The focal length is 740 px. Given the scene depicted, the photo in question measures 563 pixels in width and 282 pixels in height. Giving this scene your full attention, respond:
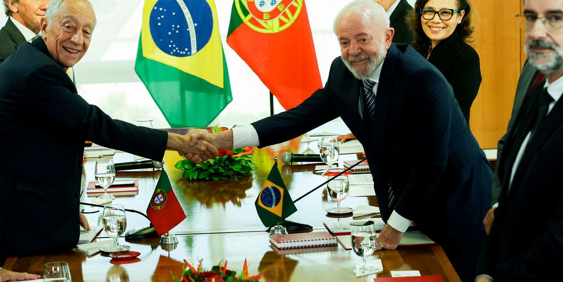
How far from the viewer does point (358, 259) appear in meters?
2.45

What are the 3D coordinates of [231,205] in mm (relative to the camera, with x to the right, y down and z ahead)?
(-220, 279, 3224)

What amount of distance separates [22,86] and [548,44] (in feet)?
6.31

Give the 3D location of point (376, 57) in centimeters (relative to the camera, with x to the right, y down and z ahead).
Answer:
(38, -33, 294)

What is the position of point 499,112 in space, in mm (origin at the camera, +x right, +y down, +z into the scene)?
(2192, -287, 7541)

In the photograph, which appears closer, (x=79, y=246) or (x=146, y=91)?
(x=79, y=246)

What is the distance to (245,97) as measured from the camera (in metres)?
7.90

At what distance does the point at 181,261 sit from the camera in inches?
96.7

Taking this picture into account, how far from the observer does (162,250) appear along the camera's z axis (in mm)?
2600

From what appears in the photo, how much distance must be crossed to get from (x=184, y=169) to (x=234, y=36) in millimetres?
2652

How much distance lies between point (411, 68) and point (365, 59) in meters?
0.19

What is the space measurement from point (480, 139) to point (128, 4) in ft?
12.6

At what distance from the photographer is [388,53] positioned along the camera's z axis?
2.96 m

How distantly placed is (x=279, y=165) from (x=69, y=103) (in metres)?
1.47

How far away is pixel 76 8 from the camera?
116 inches

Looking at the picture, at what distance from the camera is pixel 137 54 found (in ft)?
19.6

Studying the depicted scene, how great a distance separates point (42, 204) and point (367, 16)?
142 cm

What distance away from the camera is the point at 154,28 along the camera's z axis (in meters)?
6.04

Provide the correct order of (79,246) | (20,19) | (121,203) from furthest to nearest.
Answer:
(20,19)
(121,203)
(79,246)

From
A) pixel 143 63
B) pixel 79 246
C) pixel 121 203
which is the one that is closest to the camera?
pixel 79 246

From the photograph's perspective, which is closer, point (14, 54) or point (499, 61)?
point (14, 54)

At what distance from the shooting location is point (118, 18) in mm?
7550

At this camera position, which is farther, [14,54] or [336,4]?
[336,4]
